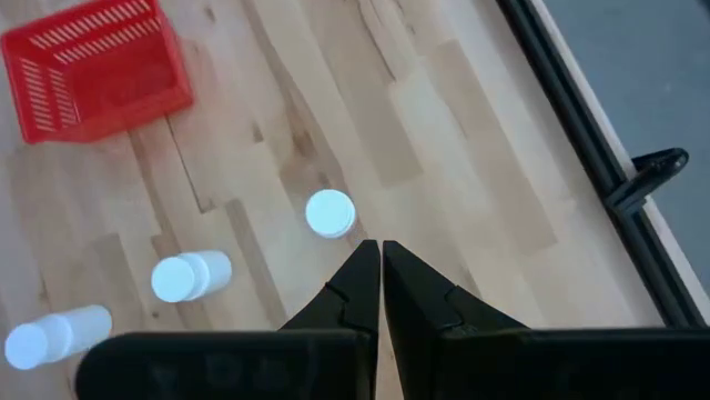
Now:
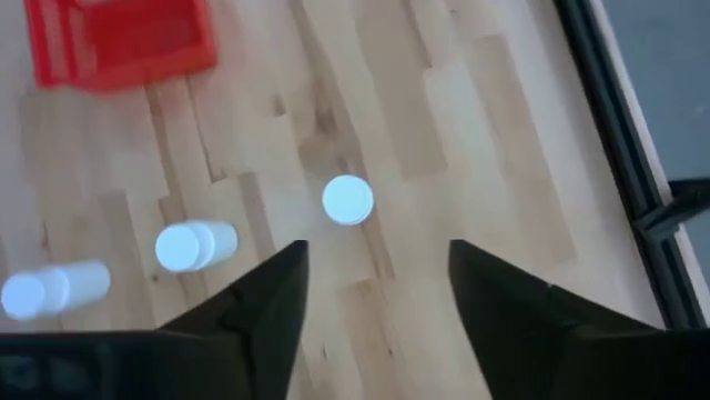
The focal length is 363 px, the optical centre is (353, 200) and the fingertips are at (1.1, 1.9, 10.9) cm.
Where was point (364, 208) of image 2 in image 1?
[347, 219]
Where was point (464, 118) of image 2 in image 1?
[432, 123]
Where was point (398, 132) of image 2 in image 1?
[372, 144]
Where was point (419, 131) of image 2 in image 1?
[392, 141]
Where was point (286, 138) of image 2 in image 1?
[267, 163]
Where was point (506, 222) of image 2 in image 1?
[487, 216]
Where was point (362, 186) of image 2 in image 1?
[342, 198]
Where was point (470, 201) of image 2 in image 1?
[449, 200]
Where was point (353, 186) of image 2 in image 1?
[333, 199]
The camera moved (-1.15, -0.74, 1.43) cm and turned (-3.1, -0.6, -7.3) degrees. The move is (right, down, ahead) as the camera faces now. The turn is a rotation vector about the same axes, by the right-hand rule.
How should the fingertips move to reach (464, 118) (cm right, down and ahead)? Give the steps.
In image 1: (432, 123)
Lens distortion: small
Without the rotation = (432, 123) rotated by (3.1, 0.6, 7.3) degrees = (448, 113)
Shift in x = 448 - 464 = -16 px
Pixels from centre = 448 - 353 = 95 px
Depth = (focal length × move right - pixels from centre × move ahead) / shift = (363 × (-1.15) - 95 × 1.43) / (-16) = (-417.45 - 135.85) / (-16) = -553.3 / (-16) = 34.6 cm
Right of the camera = (x - centre x) × depth / focal length = (464 - 353) × 34.6 / 363 = 10.6 cm
Down from the camera = (y - centre y) × depth / focal length = (118 - 200) × 34.6 / 363 = -7.8 cm
From the fingertips = (right, down, depth) - fingertips = (10.6, -7.8, 34.6) - (1.1, 1.9, 10.9) = (9.5, -9.7, 23.7) cm
Between the fingers? no
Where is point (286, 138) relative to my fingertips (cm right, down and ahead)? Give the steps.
In image 1: (267, 163)
Lens distortion: small
Without the rotation = (267, 163) rotated by (3.1, 0.6, 7.3) degrees = (277, 133)
Shift in x = 277 - 286 = -9 px, too small to triangulate
Depth ≈ 34.6 cm
Right of the camera = (x - centre x) × depth / focal length = (286 - 353) × 34.6 / 363 = -6.4 cm
Down from the camera = (y - centre y) × depth / focal length = (138 - 200) × 34.6 / 363 = -5.9 cm
From the fingertips = (right, down, depth) - fingertips = (-6.4, -5.9, 34.6) - (1.1, 1.9, 10.9) = (-7.5, -7.8, 23.7) cm
Between the fingers? no
